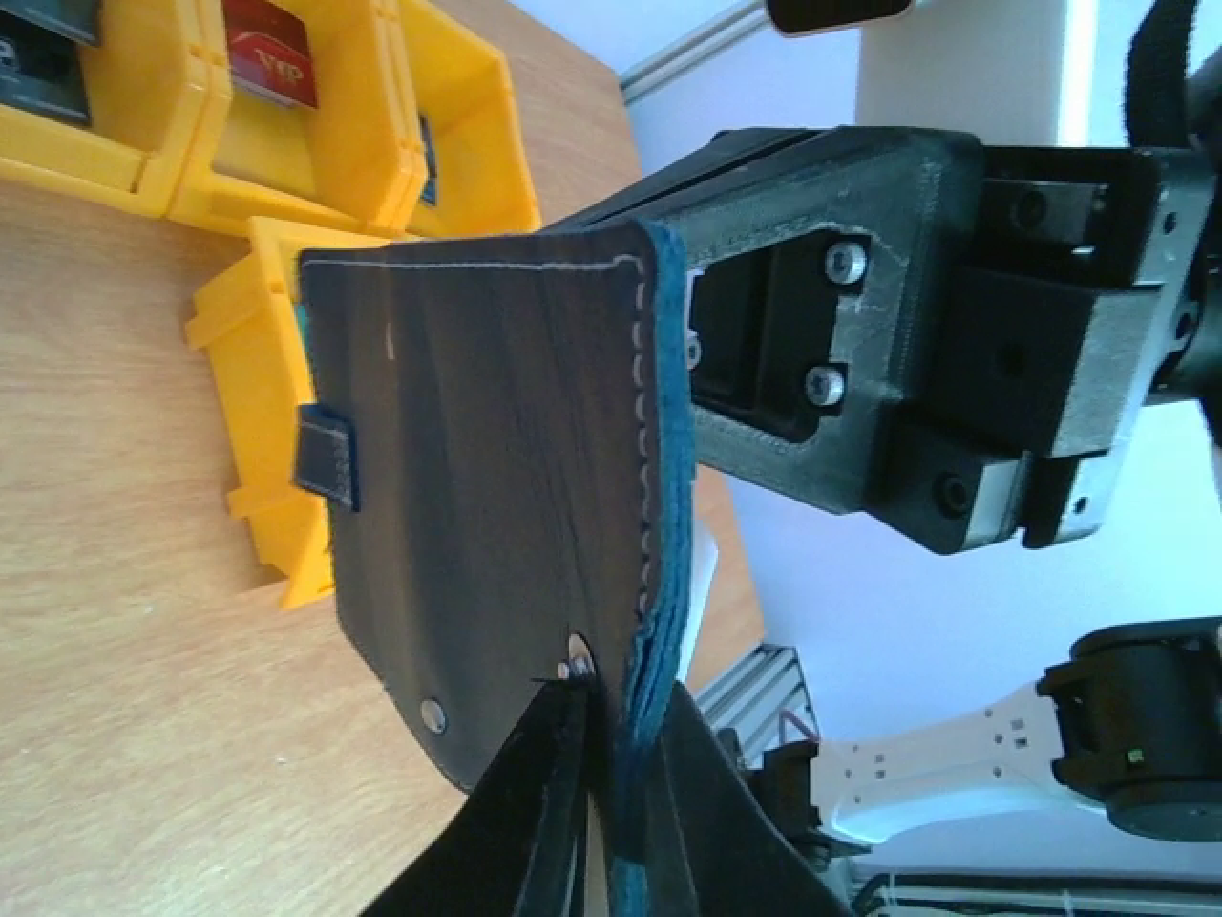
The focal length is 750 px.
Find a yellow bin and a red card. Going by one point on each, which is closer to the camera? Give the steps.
Yellow bin: pixel (243, 323), depth ≈ 35.6 cm
Red card: pixel (270, 46), depth ≈ 44.1 cm
Comparison: 35.6 < 44.1
Closer to the camera: yellow bin
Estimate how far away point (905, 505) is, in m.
0.14
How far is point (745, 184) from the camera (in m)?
0.12
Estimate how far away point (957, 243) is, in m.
0.12
